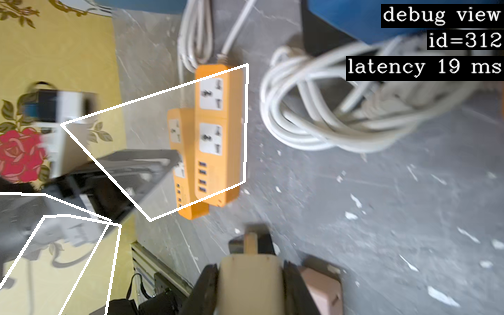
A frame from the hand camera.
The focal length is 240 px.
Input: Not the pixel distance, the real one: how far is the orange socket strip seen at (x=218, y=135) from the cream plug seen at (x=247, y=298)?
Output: 21.3cm.
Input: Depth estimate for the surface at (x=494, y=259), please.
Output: 15.0cm.
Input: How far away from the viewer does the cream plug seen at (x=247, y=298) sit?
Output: 8.1cm.
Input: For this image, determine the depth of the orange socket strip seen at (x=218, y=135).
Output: 28.0cm.
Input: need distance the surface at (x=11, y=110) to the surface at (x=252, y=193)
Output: 64.1cm.
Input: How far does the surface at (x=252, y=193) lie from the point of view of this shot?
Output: 29.8cm.
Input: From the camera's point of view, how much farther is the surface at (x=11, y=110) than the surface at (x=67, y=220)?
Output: 33.7cm.
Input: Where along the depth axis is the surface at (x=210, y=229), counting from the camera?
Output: 37.9cm.
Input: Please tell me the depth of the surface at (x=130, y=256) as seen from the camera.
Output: 73.4cm.
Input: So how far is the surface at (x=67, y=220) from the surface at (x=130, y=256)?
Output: 62.3cm.
